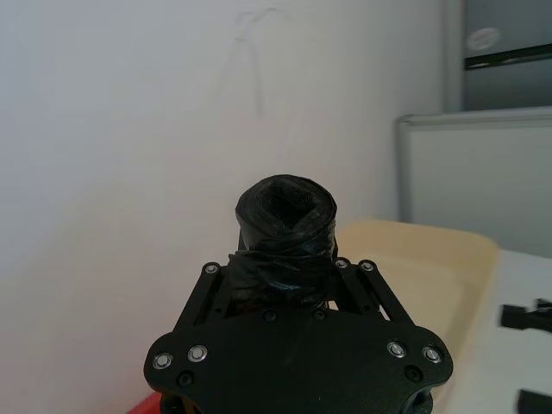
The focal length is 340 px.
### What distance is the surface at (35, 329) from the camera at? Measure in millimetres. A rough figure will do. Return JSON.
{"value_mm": 343}

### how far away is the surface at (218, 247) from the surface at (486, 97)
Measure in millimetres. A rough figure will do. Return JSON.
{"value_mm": 873}

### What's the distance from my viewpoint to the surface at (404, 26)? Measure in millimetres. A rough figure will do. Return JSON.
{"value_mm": 740}

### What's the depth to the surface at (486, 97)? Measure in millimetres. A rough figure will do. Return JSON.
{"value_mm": 929}

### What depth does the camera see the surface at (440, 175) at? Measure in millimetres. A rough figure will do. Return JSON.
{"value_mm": 782}

